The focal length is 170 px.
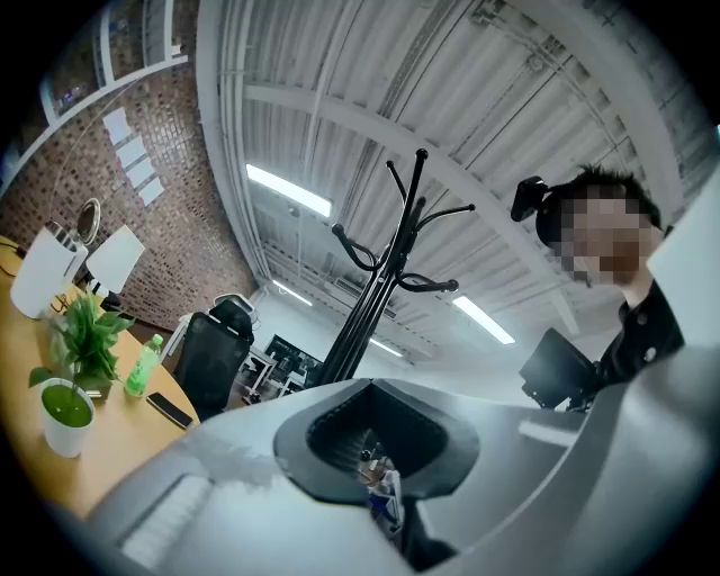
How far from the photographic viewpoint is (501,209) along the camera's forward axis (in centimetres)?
118.8

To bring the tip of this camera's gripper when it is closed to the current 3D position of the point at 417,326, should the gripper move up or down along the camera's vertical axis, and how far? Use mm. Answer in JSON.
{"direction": "down", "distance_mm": 755}

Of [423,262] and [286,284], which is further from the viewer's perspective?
[286,284]

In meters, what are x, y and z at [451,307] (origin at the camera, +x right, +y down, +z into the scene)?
(1.540, 0.244, 2.913)

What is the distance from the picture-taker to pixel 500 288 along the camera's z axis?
209.0cm

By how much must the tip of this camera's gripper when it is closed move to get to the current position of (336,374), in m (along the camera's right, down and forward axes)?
(-0.054, 0.067, 0.130)

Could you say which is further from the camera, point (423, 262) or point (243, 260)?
point (243, 260)

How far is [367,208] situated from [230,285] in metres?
3.911

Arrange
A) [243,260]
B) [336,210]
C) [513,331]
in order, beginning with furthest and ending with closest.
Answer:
1. [243,260]
2. [513,331]
3. [336,210]

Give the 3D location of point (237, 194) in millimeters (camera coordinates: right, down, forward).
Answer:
(-2054, -1594, 2065)

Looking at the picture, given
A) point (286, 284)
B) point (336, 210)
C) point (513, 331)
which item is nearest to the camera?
point (336, 210)

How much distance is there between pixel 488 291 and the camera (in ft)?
7.375

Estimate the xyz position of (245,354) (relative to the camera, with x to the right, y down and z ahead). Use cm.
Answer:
(-98.8, 49.3, 116.0)

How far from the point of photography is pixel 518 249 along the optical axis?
129.5cm

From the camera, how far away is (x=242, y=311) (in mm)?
1193

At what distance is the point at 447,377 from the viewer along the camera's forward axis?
3681mm

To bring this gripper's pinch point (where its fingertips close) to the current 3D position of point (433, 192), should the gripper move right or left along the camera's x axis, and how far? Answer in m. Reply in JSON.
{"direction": "right", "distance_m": 0.681}

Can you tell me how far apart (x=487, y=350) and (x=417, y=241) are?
2695 mm

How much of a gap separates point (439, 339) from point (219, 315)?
4444 mm

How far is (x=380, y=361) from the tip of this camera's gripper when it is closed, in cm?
552.1

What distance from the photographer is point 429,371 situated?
4.353 metres

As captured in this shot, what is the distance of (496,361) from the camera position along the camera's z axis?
2729mm

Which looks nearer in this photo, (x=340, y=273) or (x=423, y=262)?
(x=423, y=262)

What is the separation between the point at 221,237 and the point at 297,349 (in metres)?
3.659

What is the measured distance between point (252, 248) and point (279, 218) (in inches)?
63.74

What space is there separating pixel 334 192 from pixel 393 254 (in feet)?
7.163

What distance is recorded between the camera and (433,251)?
7.059ft
